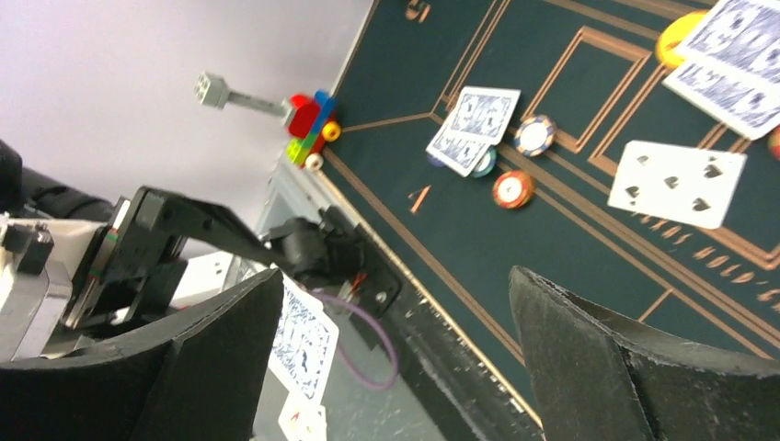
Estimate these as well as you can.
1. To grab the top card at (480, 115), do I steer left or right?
right
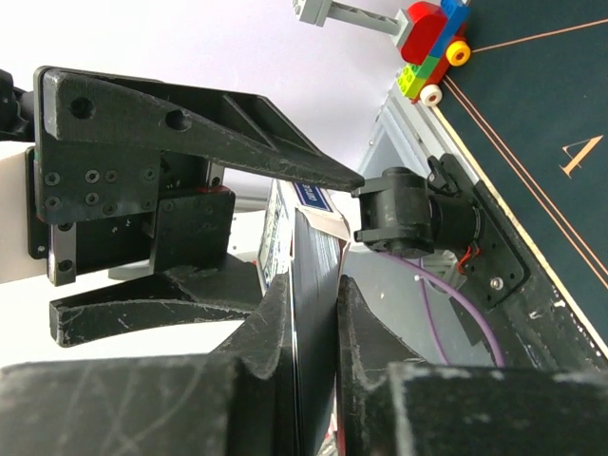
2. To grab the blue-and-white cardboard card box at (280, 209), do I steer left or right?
left
